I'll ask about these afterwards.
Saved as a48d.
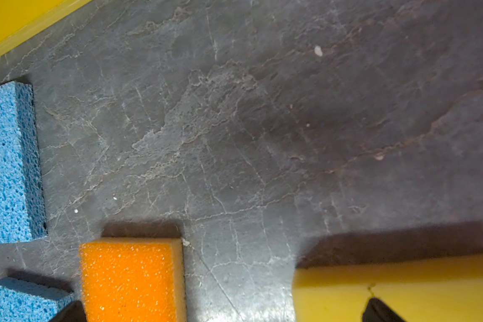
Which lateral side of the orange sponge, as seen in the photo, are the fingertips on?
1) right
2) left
1
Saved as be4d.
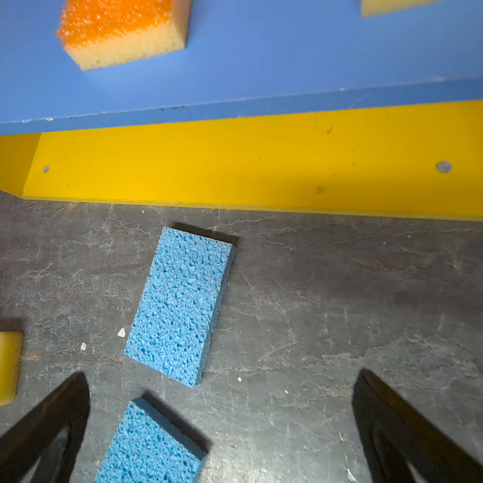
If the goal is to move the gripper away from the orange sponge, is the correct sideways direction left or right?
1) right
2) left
1
